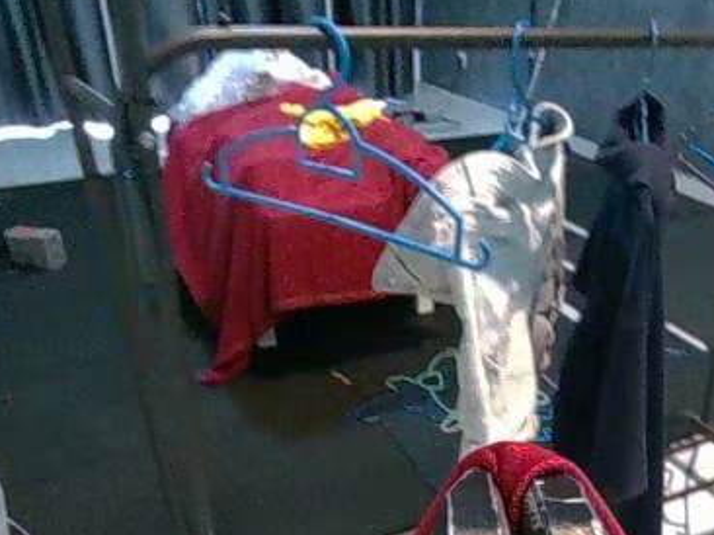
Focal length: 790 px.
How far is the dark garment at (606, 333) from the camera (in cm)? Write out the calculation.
Physical size ~ 9.0 cm
Edges: (575, 332), (662, 336)
Apparent size = sqrt((662 - 575)**2 + (336 - 332)**2) = 87 px
Depth = focal length * physical size / apparent size = 790 * 9.0 / 87 = 81.7 cm
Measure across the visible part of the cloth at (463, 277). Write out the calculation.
Physical size ~ 19.0 cm
Edges: (375, 272), (560, 283)
Apparent size = sqrt((560 - 375)**2 + (283 - 272)**2) = 185 px
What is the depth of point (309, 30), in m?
0.604
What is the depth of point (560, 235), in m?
0.790
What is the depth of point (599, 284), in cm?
80.7
